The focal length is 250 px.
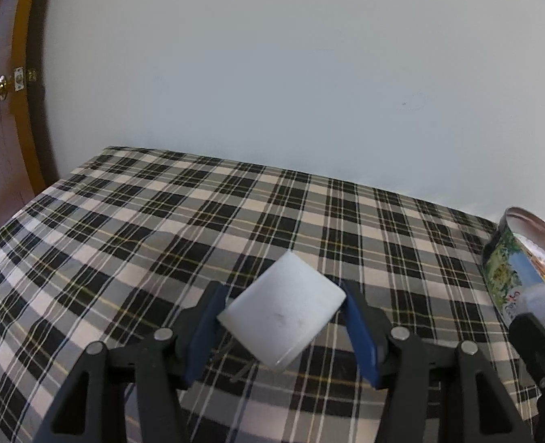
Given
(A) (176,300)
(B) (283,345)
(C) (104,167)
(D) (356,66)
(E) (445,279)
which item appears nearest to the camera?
(B) (283,345)

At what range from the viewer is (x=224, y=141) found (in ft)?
1.24

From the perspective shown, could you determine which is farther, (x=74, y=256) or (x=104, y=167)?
(x=104, y=167)

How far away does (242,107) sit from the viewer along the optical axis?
34.3 cm

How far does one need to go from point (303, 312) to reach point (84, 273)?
0.20 m

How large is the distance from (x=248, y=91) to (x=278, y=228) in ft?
0.70

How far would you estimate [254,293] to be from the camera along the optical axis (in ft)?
0.33

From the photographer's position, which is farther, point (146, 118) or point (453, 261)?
point (146, 118)

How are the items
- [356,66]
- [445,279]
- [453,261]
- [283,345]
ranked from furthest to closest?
[356,66], [453,261], [445,279], [283,345]

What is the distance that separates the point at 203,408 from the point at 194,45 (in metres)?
0.43

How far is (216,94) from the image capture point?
0.34 meters

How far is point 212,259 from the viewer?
0.694 feet

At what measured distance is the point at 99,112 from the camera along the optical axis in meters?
0.39

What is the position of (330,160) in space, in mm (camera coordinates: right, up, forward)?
(87, 91, 359)

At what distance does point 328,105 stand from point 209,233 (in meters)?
0.24

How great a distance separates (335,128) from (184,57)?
0.26 metres

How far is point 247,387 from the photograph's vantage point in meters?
0.12

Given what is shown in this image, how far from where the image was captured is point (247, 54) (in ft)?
0.97

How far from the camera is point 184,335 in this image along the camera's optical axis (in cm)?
7.4

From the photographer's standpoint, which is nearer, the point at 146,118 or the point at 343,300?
the point at 343,300

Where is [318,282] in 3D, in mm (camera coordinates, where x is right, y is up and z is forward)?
(20, -26, 104)

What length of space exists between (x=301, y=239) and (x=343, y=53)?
254 millimetres

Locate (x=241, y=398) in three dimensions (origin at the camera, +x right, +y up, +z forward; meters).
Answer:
(-0.020, -0.104, 0.119)
